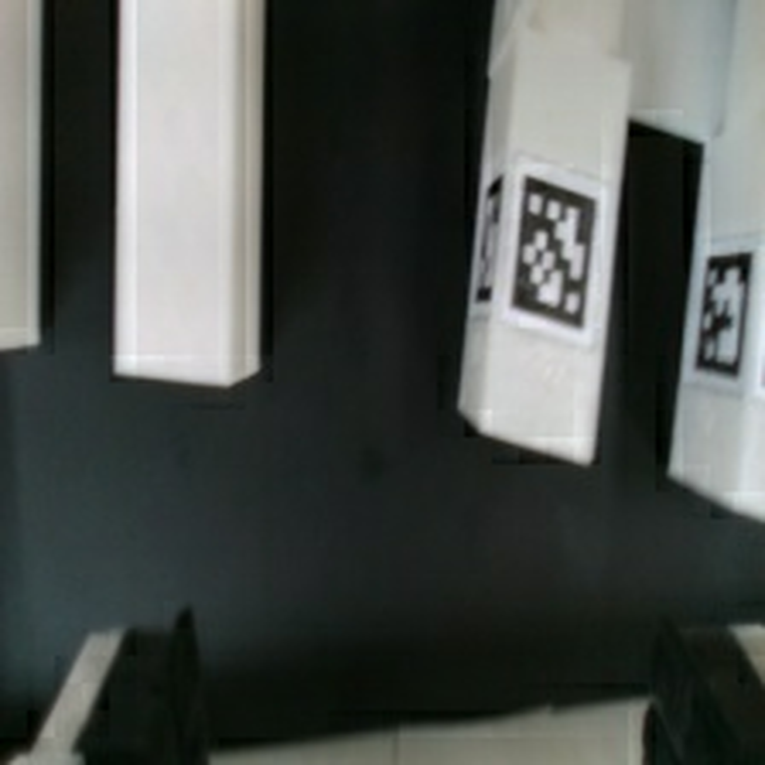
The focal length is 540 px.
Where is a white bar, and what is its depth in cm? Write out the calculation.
Location: (189, 182)
Opposite edges: (121, 192), (257, 192)
Span in pixels = 257 - 121 = 136 px
Actual span ≈ 3.6 cm
Depth = focal length * actual span / span in pixels = 540 * 3.6 / 136 = 14.3 cm
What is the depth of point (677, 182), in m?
0.171
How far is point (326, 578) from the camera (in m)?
0.175
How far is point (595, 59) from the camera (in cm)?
13.9
